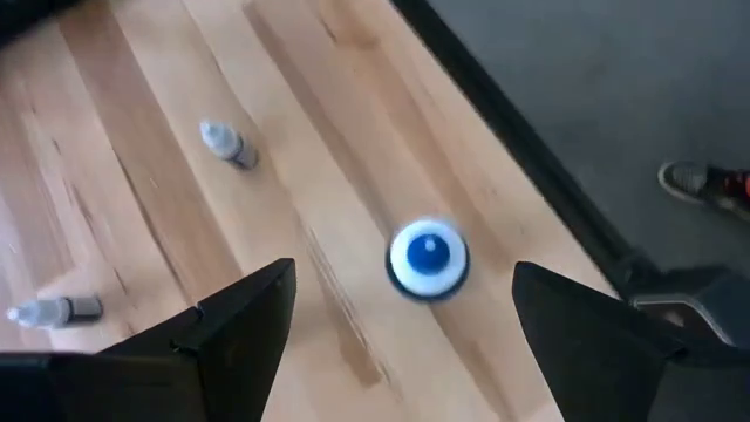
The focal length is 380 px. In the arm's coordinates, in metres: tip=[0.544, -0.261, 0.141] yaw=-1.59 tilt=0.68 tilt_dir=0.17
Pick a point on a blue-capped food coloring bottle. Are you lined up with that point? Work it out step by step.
Blue-capped food coloring bottle: at (428, 258)
Going straight down, the gripper lands at: (417, 291)
Offset right in the image ≈ 0.004 m
Offset up in the image ≈ 0.010 m
Image right, in the arm's axes = (cos(yaw), sin(yaw)) = (cos(-1.59), sin(-1.59)) = (-0.019, -1.000)
Image up, in the arm's axes = (-sin(yaw), cos(yaw)) = (1.000, -0.019)
Move = offset right × image right + offset up × image up = 0.004 × (-0.019, -1.000) + 0.010 × (1.000, -0.019) = (0.010, -0.004) m
Goal = tip + move = (0.544, -0.261) + (0.010, -0.004) = (0.554, -0.265) m
Length of the move = √(0.010² + (-0.004)²) = 0.011 m
Lined up (within 0.02 m)? 0.011 < 0.02, so yes
